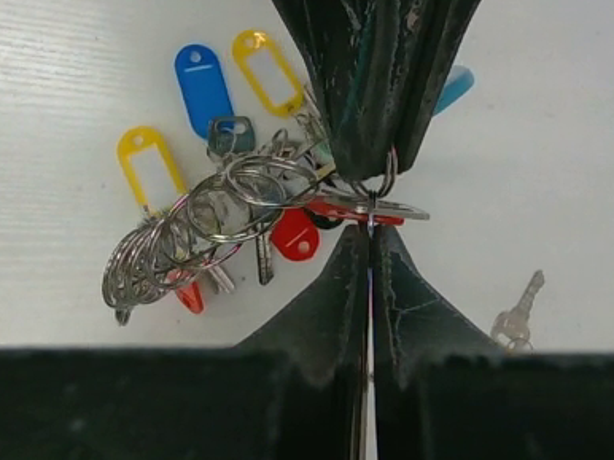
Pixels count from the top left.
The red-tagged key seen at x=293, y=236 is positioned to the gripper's left.
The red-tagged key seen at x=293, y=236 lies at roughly 0.31 metres from the camera.
